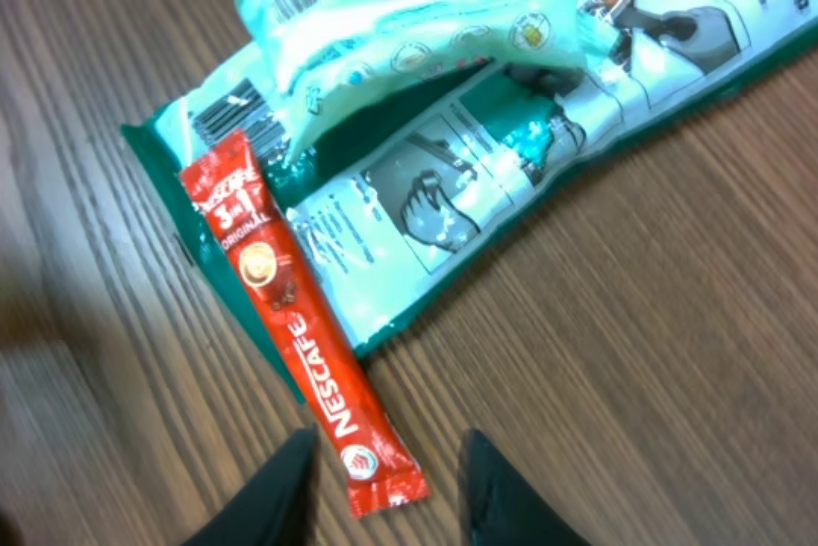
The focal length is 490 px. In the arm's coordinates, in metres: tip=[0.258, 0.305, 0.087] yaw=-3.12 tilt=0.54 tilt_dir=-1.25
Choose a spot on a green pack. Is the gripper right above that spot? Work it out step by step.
Green pack: at (418, 179)
Going straight down, the gripper lands at: (435, 383)
Offset right in the image: about -0.004 m
Offset up in the image: about 0.077 m
Image right, in the arm's axes = (cos(yaw), sin(yaw)) = (cos(-3.12), sin(-3.12)) = (-1.000, -0.022)
Image up, in the arm's axes = (-sin(yaw), cos(yaw)) = (0.022, -1.000)
Move = offset right * image right + offset up * image up = -0.004 * (-1.000, -0.022) + 0.077 * (0.022, -1.000) = (0.006, -0.077) m
Goal = tip + move = (0.258, 0.305) + (0.006, -0.077) = (0.264, 0.228) m
Distance to move = sqrt(0.006^2 + (-0.077)^2) = 0.077 m
Lined up (within 0.02 m)? 0.077 >= 0.02, so no
